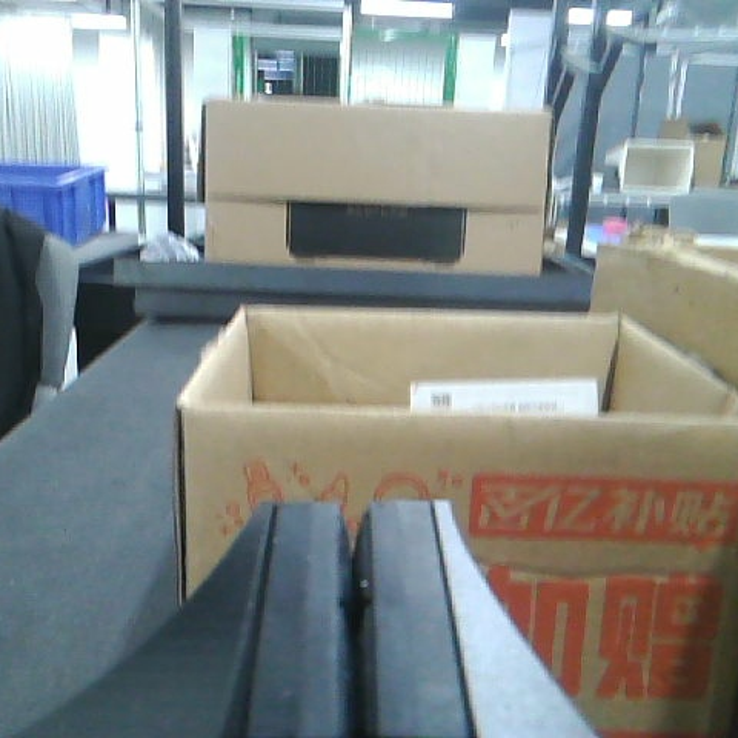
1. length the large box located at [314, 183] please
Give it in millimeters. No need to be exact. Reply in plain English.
475 millimetres end to end.
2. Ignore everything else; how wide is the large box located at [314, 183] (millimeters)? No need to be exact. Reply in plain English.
Probably around 212 millimetres.
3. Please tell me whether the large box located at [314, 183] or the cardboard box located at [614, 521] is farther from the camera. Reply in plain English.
The more distant is the large box.
